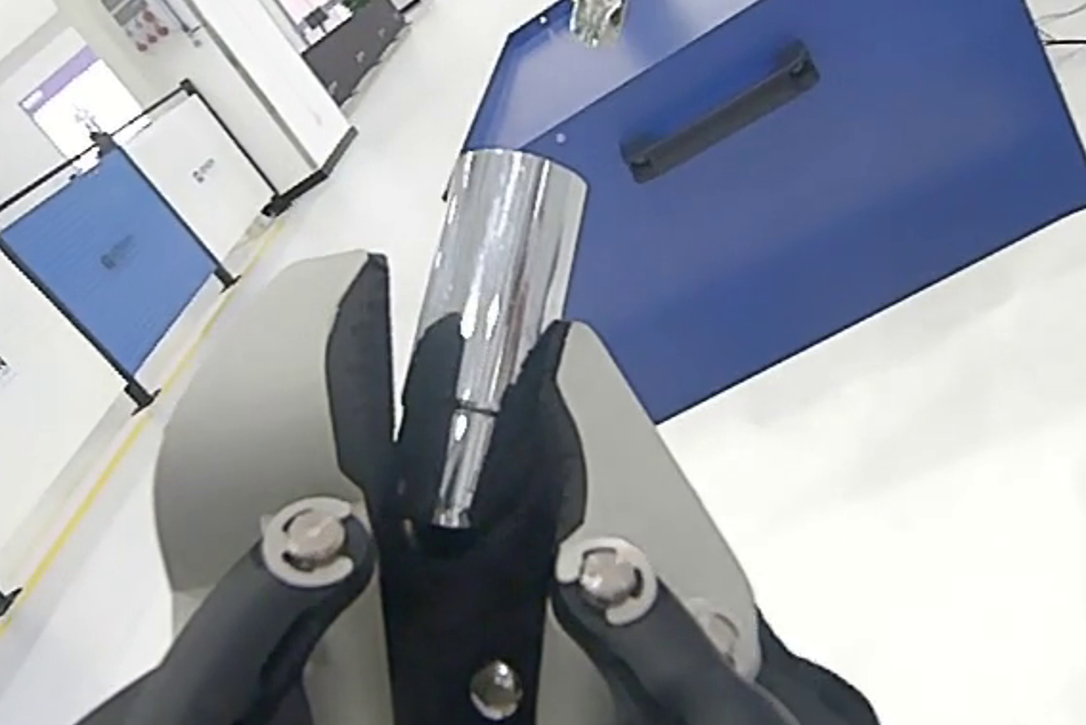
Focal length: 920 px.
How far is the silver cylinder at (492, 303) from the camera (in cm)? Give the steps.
True span: about 5.1 cm
Edge pixels: (439, 523), (530, 153)
Span in the image = sqrt((530 - 439)^2 + (523 - 153)^2) = 381 px
Distance = focal length * true span / span in the image = 920 * 5.1 / 381 = 12.3 cm
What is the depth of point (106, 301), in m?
4.868
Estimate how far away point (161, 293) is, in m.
5.326
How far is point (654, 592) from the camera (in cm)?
9.0
